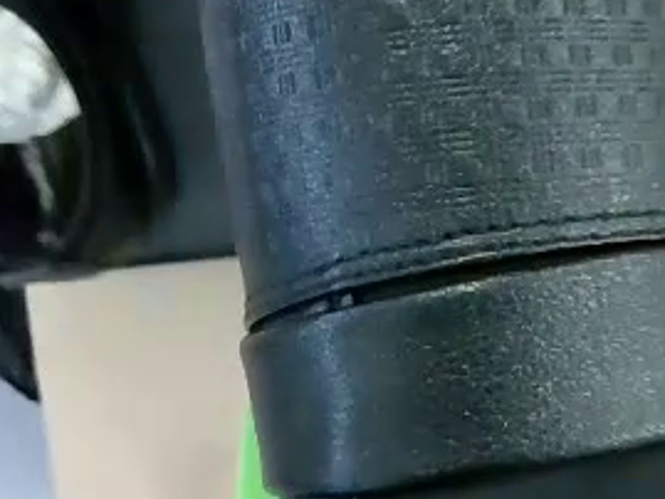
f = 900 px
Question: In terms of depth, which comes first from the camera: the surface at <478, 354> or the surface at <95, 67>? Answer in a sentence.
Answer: The surface at <478, 354> is closer.

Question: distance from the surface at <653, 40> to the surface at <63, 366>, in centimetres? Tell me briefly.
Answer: roughly 43.7 cm

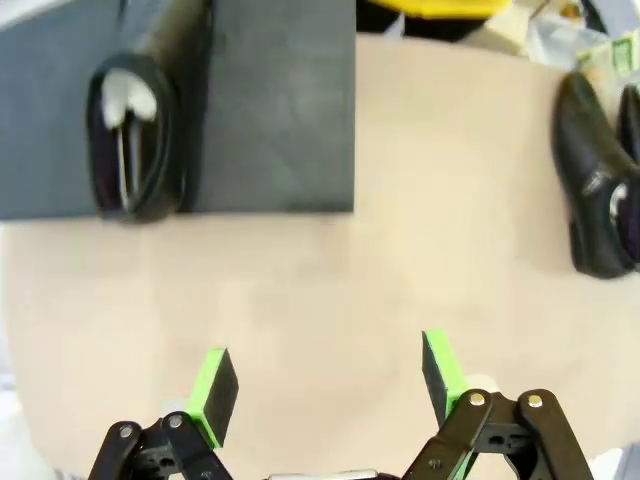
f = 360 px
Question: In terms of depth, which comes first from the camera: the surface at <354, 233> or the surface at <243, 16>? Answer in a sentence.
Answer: The surface at <243, 16> is closer.

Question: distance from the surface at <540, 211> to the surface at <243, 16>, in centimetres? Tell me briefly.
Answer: roughly 38.6 cm

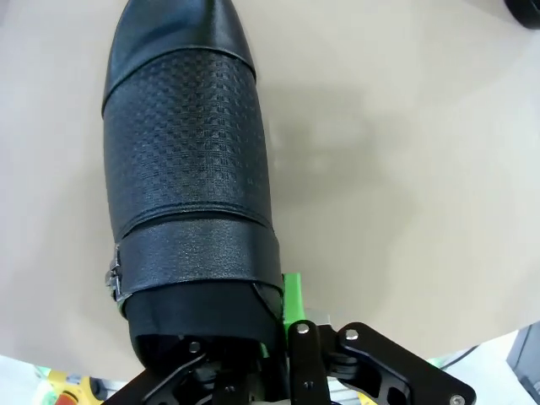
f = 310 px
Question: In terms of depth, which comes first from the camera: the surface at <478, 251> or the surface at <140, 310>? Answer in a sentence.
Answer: The surface at <140, 310> is closer.

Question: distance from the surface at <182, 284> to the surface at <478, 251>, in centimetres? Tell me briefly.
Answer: roughly 22.8 cm

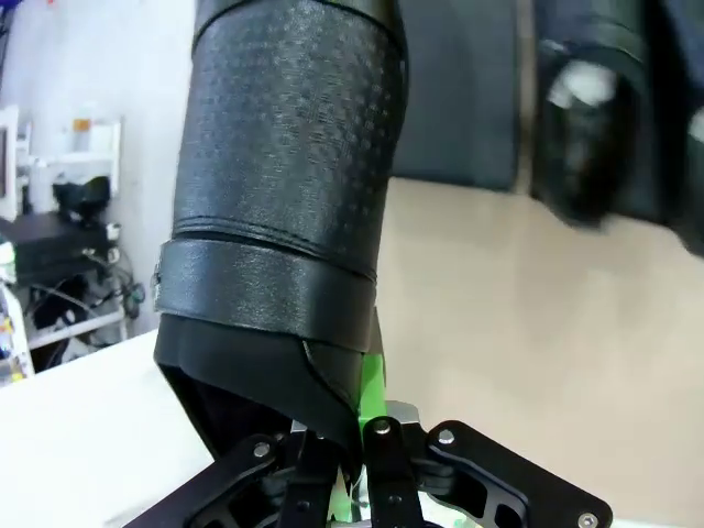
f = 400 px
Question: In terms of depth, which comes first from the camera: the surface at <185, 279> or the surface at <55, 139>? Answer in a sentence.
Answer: The surface at <185, 279> is closer.

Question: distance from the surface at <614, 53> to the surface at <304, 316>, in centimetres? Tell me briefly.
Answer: roughly 23.3 cm

